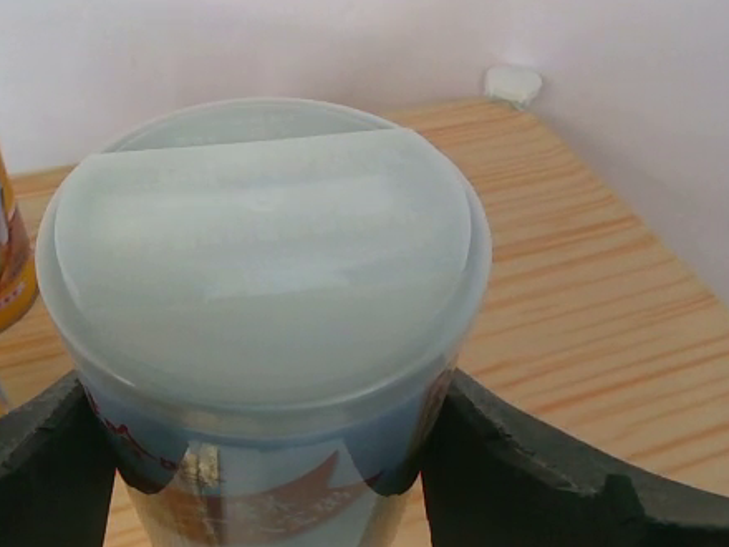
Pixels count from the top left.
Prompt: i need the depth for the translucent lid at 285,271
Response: roughly 0.087 metres

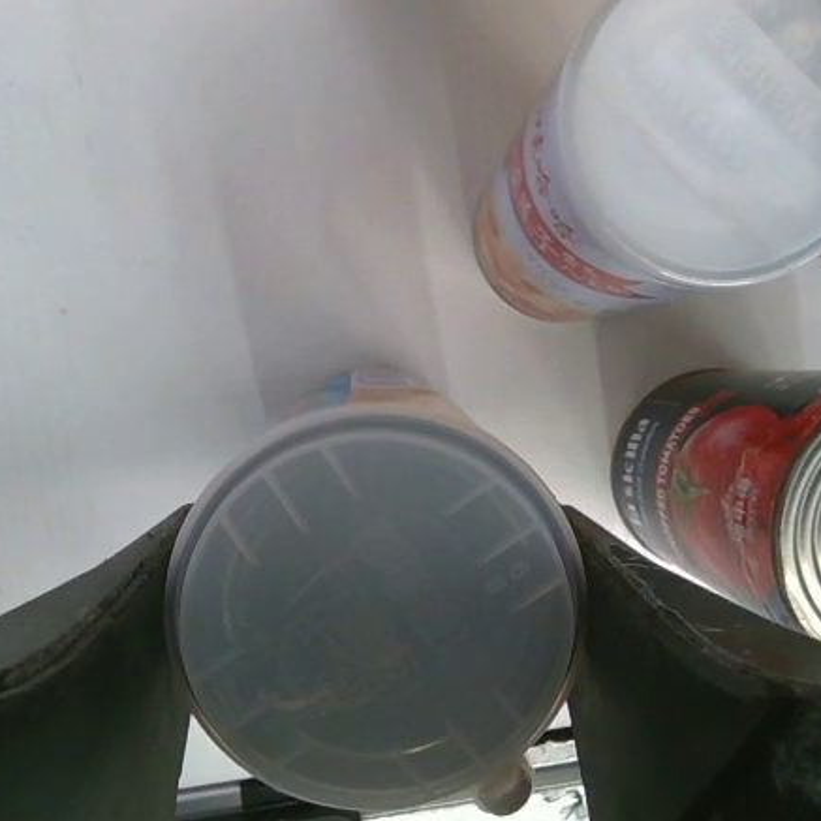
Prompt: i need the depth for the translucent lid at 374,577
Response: roughly 0.116 metres

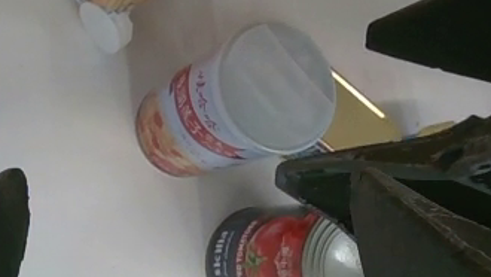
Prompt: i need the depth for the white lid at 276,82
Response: roughly 0.272 metres

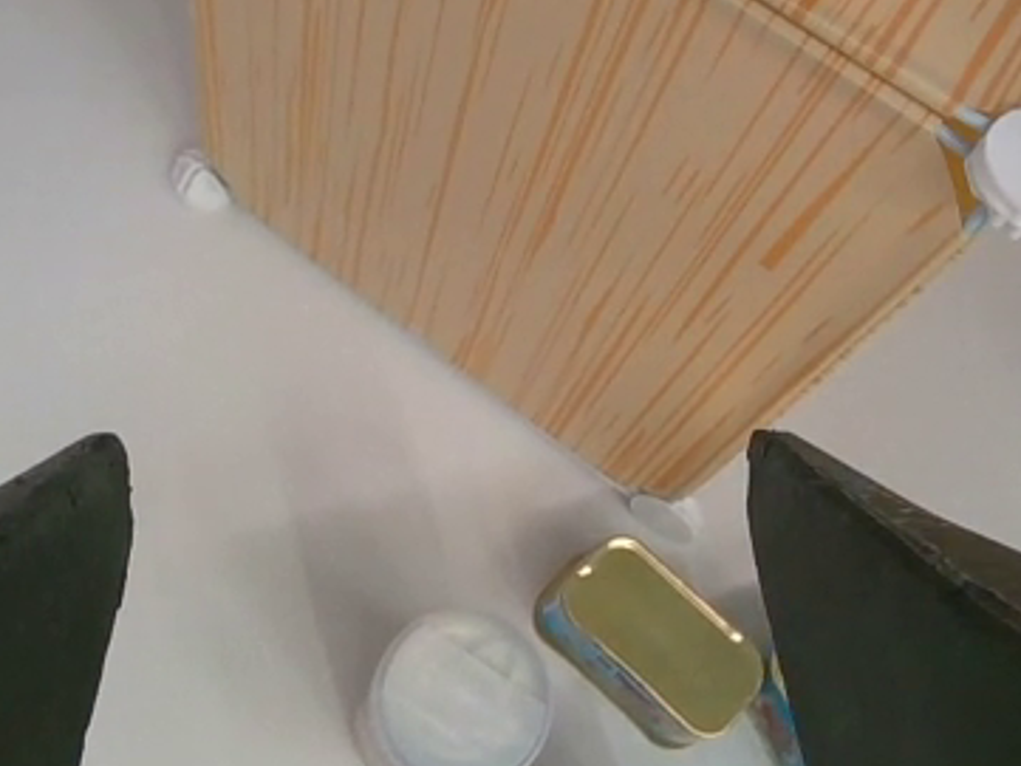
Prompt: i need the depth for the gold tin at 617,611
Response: roughly 0.495 metres

